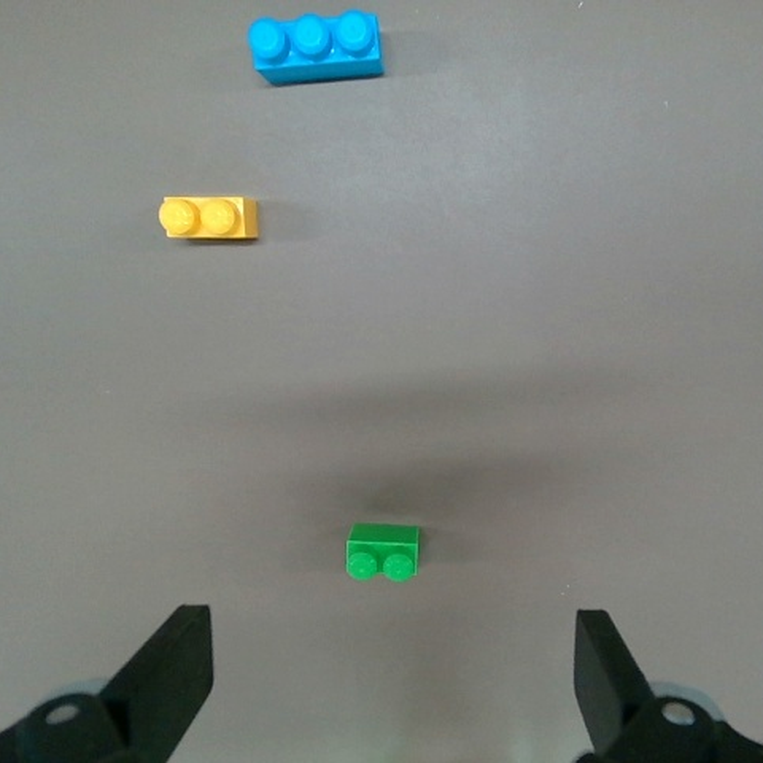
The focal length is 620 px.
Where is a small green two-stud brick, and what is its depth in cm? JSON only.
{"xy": [387, 549], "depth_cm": 53.7}
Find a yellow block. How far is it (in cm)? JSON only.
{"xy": [185, 215], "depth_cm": 46.7}
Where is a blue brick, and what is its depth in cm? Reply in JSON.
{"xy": [312, 48], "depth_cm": 43.7}
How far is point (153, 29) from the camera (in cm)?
48.3
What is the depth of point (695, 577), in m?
0.589
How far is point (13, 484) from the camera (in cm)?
56.8
